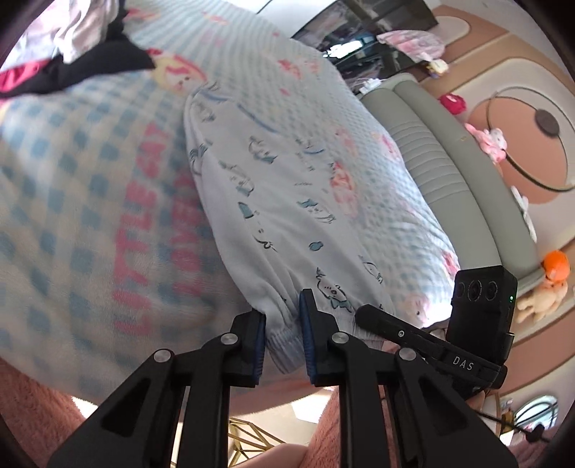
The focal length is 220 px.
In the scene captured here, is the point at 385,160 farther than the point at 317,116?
Yes

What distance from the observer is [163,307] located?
120 mm

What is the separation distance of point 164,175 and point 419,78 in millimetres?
1943

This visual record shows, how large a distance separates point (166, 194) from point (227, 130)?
4.46 inches

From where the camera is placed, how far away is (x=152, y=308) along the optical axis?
11.5cm

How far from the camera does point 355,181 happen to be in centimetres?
49.9

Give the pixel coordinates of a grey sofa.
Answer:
[449,173]

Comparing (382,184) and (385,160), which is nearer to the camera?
(382,184)

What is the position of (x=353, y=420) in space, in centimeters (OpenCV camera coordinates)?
(1.8, 4.7, 4.1)

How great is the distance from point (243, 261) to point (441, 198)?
99.0cm

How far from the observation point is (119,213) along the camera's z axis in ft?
0.393

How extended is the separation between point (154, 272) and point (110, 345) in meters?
0.056

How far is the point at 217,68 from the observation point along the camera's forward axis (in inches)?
12.45

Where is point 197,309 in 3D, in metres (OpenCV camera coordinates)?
(-0.056, 0.046, 0.135)

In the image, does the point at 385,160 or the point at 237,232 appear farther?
the point at 385,160

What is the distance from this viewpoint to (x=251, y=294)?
0.117 meters

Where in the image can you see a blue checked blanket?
[83, 202]

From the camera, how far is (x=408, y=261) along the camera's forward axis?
43.6 centimetres

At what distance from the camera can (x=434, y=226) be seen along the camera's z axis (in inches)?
25.62
